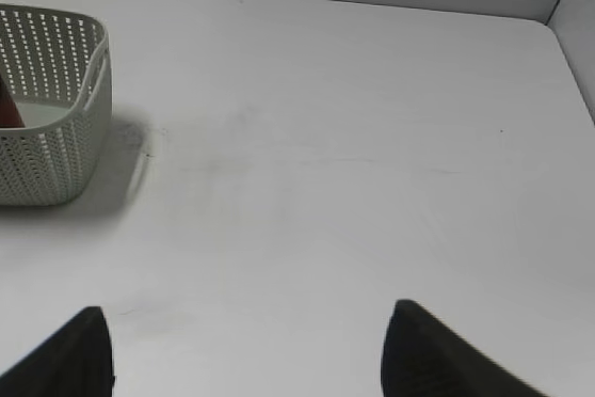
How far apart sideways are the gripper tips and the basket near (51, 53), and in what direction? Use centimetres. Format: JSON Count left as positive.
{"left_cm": 16.0}
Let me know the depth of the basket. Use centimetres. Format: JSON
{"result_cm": 44.3}
